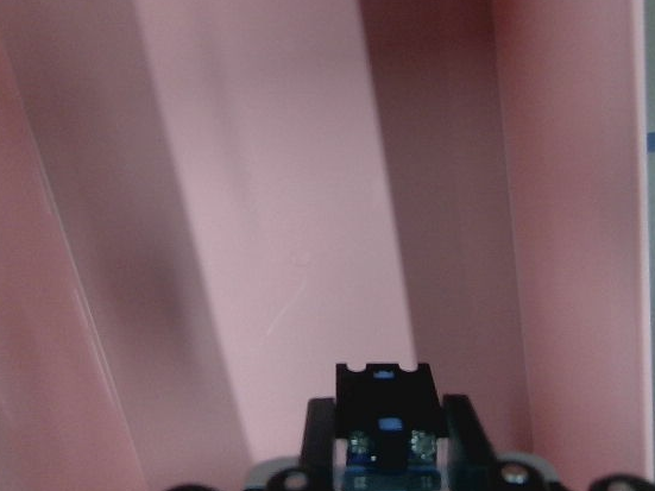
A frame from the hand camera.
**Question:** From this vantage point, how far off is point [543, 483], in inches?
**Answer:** Close to 4.3 in.

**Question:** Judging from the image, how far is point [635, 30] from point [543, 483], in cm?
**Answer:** About 13.6 cm, straight-line.

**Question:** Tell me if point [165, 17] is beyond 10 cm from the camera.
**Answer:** Yes

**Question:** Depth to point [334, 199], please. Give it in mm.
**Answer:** It's about 265 mm away.

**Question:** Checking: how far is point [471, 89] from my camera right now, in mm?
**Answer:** About 253 mm.

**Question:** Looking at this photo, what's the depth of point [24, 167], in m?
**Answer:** About 0.246 m from the camera.

